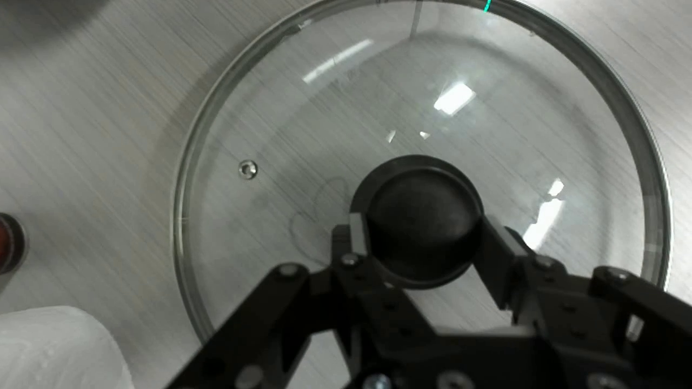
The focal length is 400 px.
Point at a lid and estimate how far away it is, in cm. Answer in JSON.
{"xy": [373, 81], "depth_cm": 22.7}
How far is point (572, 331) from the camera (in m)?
0.09
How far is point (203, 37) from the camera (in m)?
0.25
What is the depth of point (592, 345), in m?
0.09
